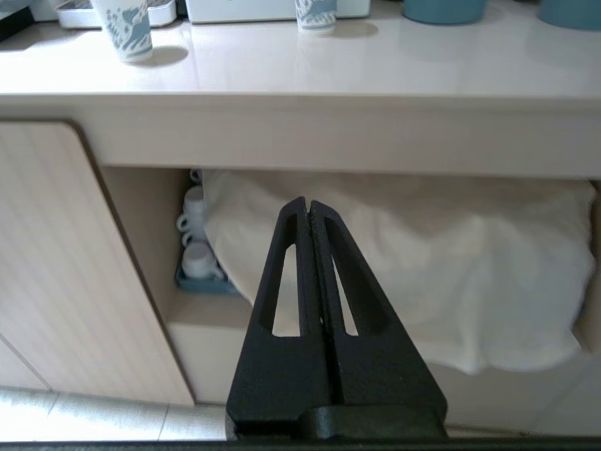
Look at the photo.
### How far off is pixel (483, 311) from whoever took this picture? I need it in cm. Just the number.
75.5

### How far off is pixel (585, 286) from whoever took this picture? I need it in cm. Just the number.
76.1

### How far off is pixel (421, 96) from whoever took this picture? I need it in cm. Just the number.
44.5

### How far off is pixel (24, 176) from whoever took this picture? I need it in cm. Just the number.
55.0

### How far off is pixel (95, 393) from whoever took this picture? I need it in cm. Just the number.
105.3

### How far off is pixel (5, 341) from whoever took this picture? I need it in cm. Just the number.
90.5

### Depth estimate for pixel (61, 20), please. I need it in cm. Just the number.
62.9

